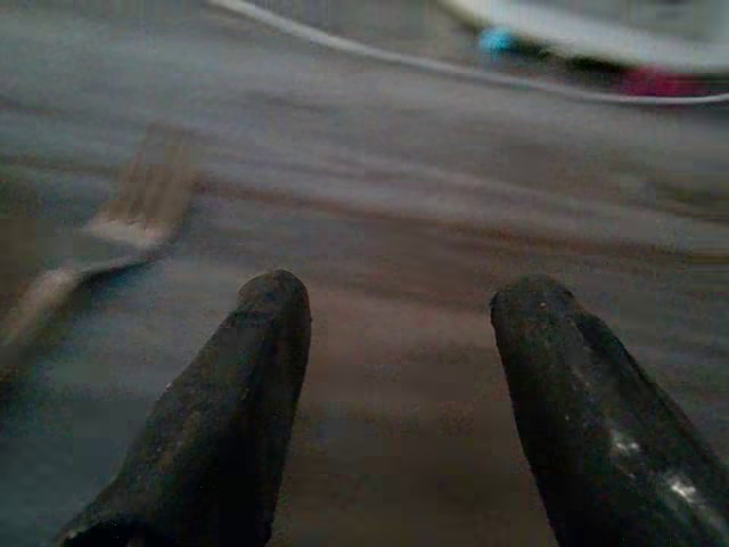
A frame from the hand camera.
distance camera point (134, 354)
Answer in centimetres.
That's 11.1 cm.
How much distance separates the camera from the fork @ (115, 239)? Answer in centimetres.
Its depth is about 13.1 cm.
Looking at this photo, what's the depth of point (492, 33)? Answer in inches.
Maybe 10.6 in.
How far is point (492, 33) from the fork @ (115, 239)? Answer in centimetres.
Just about 23.9 cm.
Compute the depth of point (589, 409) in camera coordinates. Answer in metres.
The camera is 0.063 m from point (589, 409).
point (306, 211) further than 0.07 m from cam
yes
